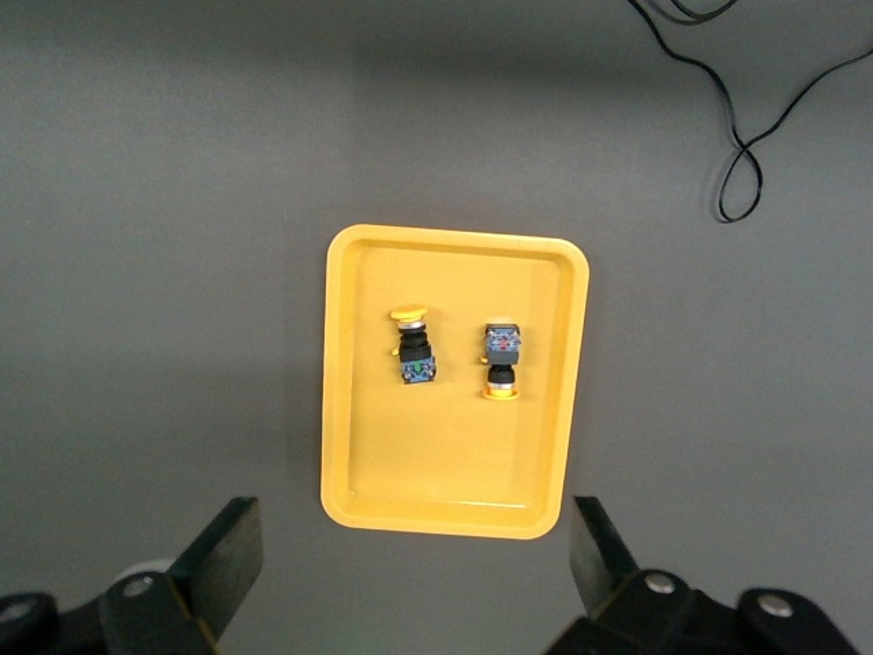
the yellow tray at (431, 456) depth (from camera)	60.0 cm
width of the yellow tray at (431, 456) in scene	26.6 cm
